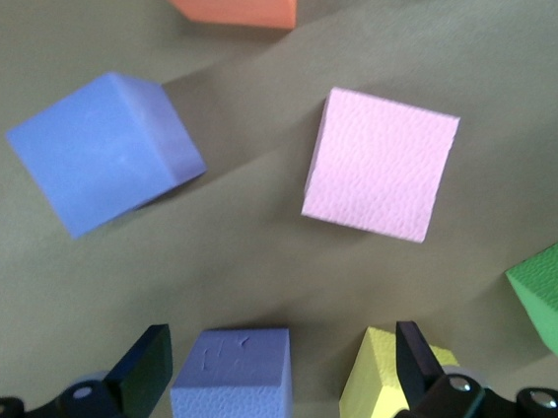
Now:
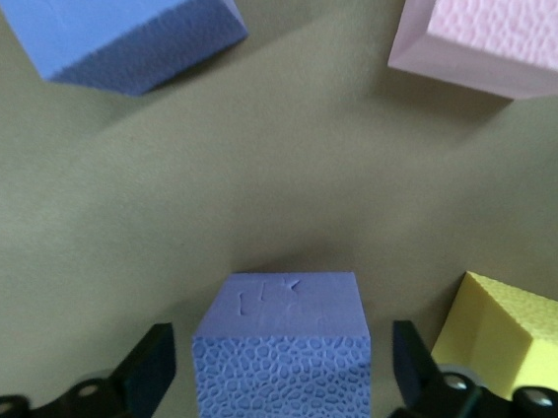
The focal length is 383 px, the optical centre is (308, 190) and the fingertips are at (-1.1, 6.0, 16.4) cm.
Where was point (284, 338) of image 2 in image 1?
[227, 388]
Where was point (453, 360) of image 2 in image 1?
[354, 394]
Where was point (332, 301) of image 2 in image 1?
[266, 356]
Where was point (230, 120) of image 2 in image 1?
[196, 229]
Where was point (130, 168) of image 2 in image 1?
[128, 260]
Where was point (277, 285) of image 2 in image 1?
[232, 342]
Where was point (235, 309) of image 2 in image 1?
[200, 364]
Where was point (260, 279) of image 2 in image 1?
[221, 336]
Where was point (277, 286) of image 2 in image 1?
[232, 343]
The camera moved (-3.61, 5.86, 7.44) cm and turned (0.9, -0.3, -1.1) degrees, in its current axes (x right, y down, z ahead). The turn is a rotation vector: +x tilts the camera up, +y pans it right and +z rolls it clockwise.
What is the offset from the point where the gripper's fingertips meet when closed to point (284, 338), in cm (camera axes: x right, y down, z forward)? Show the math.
Same point in image 1: (227, 388)
Lens distortion: small
Without the rotation = (227, 388) rotated by (-0.9, 0.3, 1.1) degrees = (225, 394)
Disparity in x = 225 − 284 = -59 px
Pixels from centre = 225 − 308 = -83 px
Depth = (focal length × move right − pixels from centre × move ahead) / disparity = (383 × (-3.61) − (-83) × 7.44) / (-59) = (-1382.63 − (-617.52)) / (-59) = -765.11 / (-59) = 13.0 cm
Right of the camera = (x − centre x) × depth / focal length = (284 − 308) × 13.0 / 383 = -0.8 cm
Down from the camera = (y − centre y) × depth / focal length = (338 − 190) × 13.0 / 383 = 5.0 cm
From the fingertips = (right, down, depth) − fingertips = (-0.8, 5.0, 13.0) − (-1.1, 6.0, 16.4) = (0.3, -1.0, -3.4) cm
Between the fingers? maybe
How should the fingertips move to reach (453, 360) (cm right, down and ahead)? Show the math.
Same point in image 1: (354, 394)
Lens distortion: small
Without the rotation = (354, 394) rotated by (-0.9, 0.3, 1.1) degrees = (352, 403)
Disparity in x = 352 − 453 = -101 px
Pixels from centre = 352 − 308 = 44 px
Depth = (focal length × move right − pixels from centre × move ahead) / disparity = (383 × (-3.61) − 44 × 7.44) / (-101) = (-1382.63 − 327.36) / (-101) = -1709.99 / (-101) = 16.9 cm
Right of the camera = (x − centre x) × depth / focal length = (453 − 308) × 16.9 / 383 = 6.4 cm
Down from the camera = (y − centre y) × depth / focal length = (360 − 190) × 16.9 / 383 = 7.5 cm
From the fingertips = (right, down, depth) − fingertips = (6.4, 7.5, 16.9) − (-1.1, 6.0, 16.4) = (7.5, 1.5, 0.5) cm
Between the fingers? no
